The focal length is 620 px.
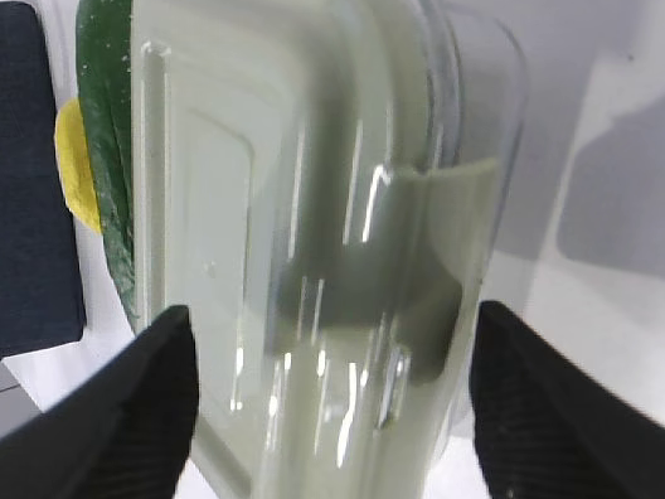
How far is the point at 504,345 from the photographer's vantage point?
100 mm

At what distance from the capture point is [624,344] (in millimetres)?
130

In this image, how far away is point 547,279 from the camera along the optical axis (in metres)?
0.14

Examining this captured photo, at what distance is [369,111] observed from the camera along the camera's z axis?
0.09 m

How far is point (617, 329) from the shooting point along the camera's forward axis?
5.13 inches

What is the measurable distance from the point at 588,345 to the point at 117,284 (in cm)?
19.1

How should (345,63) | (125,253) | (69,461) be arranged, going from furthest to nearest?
(125,253), (345,63), (69,461)

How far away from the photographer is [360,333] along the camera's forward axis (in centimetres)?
10.5

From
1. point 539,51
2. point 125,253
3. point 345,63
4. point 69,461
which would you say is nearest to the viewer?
point 69,461

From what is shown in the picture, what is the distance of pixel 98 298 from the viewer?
416 millimetres

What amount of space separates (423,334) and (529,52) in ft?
0.22

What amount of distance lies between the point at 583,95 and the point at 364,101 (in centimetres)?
5.7

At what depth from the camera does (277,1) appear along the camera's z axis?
101mm

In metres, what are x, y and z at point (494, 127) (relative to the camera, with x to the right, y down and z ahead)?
(0.036, -0.027, 0.137)

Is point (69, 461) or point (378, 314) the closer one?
point (69, 461)

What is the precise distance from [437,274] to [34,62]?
14.86 inches

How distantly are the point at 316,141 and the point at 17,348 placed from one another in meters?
0.40

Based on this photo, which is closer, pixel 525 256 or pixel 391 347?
pixel 391 347

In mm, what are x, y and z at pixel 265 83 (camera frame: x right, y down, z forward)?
(-11, -28, 102)

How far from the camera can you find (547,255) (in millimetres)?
139

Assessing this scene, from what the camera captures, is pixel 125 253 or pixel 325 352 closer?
pixel 325 352

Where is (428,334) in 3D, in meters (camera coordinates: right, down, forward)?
(0.017, 0.015, 0.107)
